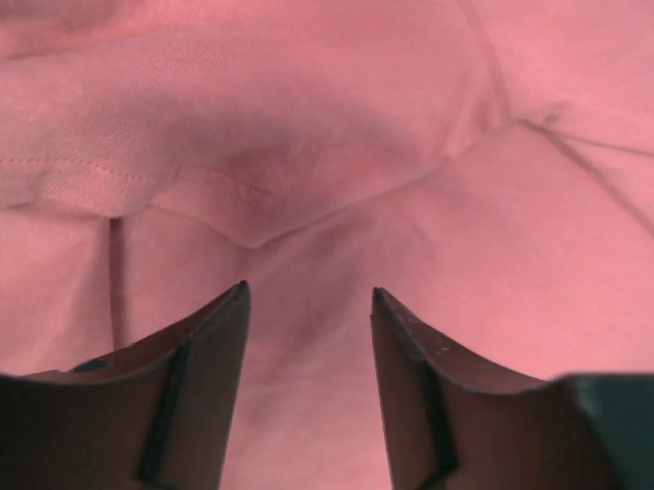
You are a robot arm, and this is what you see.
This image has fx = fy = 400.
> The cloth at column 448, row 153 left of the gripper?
no
